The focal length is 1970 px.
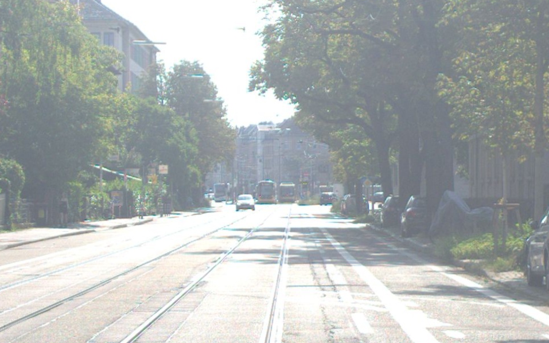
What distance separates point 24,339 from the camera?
22.2 meters

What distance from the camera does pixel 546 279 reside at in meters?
31.7

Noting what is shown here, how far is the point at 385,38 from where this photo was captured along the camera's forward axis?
6287cm

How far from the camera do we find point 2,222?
75.3 metres

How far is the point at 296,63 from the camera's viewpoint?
3141 inches

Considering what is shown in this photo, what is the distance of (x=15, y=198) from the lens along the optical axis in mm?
78921

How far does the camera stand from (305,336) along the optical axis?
22694 millimetres

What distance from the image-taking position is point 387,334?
2326 cm

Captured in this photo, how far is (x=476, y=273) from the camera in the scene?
41554mm
